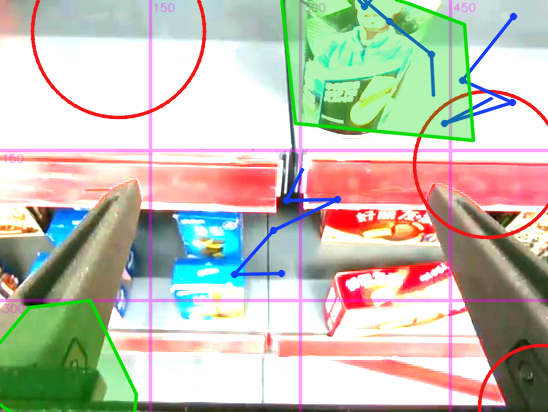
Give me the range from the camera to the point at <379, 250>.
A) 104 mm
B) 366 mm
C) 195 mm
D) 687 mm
D
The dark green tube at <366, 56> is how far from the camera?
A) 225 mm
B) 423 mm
A
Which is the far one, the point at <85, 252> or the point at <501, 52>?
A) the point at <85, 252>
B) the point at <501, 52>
B
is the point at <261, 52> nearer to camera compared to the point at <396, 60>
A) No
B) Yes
A
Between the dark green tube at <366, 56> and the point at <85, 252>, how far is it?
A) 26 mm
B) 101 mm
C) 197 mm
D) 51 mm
C
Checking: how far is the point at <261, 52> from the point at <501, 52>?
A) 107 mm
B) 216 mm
B
